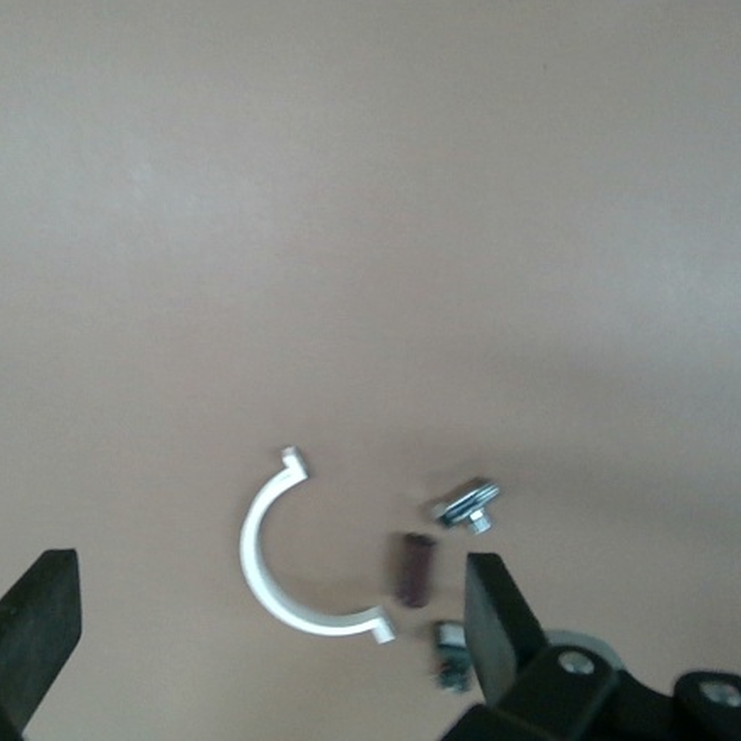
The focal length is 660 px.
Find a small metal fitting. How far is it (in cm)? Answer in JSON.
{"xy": [467, 503], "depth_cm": 58.9}
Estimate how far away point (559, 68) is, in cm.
55.5
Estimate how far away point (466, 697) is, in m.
0.626
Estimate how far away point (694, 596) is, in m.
0.601
